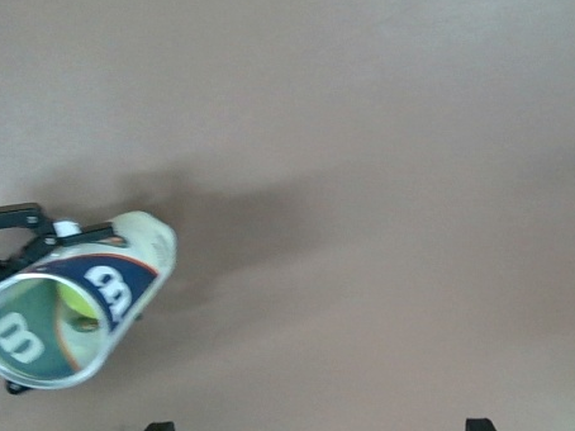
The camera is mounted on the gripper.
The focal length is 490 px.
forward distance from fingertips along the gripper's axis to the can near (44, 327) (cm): 17.7
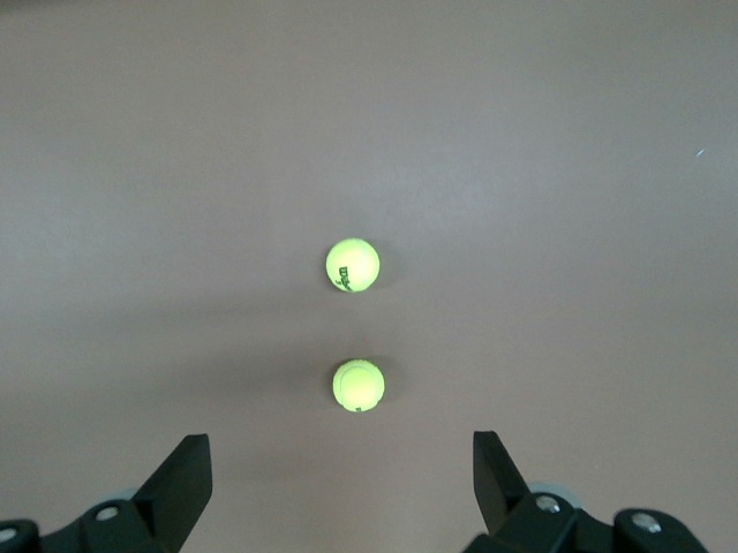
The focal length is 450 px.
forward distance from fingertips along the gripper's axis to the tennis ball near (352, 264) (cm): 38.5
